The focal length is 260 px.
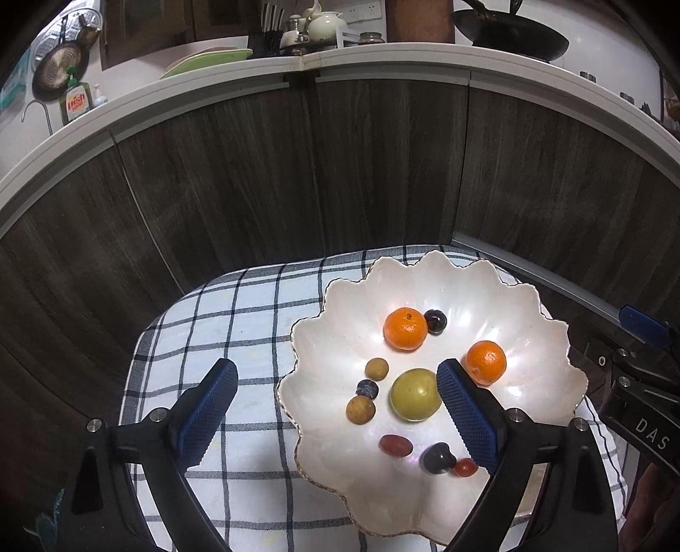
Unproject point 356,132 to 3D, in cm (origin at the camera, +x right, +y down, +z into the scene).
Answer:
(4.5, -34.5, 50.1)

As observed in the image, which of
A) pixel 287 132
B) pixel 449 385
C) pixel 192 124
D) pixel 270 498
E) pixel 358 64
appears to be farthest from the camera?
pixel 287 132

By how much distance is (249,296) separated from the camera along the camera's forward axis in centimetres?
35.4

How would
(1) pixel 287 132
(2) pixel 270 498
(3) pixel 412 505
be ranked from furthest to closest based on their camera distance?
(1) pixel 287 132, (2) pixel 270 498, (3) pixel 412 505

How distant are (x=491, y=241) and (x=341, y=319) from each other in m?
0.393

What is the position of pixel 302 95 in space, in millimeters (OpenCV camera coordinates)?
(-81, -465, 498)

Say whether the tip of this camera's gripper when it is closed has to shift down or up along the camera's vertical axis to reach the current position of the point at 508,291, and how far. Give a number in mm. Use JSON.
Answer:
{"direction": "up", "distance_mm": 31}

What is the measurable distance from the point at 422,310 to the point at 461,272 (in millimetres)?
64

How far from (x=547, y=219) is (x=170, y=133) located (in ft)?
2.264

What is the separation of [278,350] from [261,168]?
42.0 centimetres

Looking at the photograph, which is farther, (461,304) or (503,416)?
(461,304)

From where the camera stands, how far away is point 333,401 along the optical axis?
22.7 cm

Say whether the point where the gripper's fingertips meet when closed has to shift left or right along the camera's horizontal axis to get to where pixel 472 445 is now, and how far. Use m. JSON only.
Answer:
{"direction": "right", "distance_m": 0.047}

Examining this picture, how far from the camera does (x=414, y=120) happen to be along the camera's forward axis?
1.340 feet

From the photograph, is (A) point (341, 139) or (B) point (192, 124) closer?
(B) point (192, 124)

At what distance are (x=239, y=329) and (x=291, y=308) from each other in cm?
7.4

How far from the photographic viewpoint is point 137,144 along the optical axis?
0.930ft

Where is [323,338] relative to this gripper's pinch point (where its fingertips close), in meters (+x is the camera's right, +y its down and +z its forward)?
(-0.013, 0.014, 0.119)

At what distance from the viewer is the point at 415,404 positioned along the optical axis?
0.638 feet

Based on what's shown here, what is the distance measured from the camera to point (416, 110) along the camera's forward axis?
390 mm

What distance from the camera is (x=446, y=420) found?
20.9cm

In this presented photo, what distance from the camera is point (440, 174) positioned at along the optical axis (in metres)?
0.450

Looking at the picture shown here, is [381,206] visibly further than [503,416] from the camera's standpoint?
Yes

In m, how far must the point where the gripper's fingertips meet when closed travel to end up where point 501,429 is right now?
0.088

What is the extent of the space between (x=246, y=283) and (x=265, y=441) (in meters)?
0.231

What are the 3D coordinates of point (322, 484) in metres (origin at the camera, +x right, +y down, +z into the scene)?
(-0.009, 0.131, 0.139)

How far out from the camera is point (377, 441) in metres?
0.204
